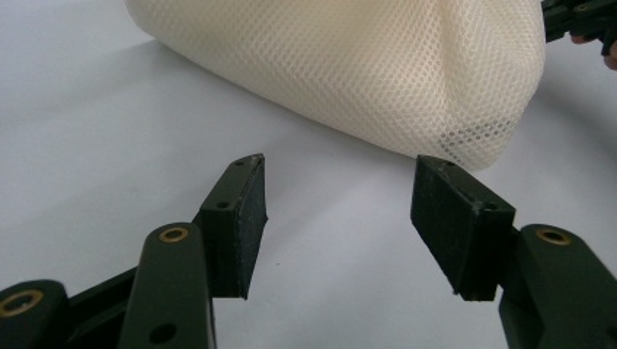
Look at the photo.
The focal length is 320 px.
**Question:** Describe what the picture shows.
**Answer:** An open black gripper faces a cream mesh bag on a plain pale surface, with part of another black device and some fingertips at the upper right.

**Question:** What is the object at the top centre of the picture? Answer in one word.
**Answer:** Bag

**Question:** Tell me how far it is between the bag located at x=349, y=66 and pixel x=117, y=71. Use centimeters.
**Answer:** approx. 13.3 cm

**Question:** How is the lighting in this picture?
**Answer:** The lighting is soft and fairly even, with only faint shadows on the surface.

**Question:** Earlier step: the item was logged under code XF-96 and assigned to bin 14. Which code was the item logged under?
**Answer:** The item was logged under code XF-96.

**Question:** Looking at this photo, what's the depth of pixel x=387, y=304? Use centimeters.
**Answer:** approx. 17.5 cm

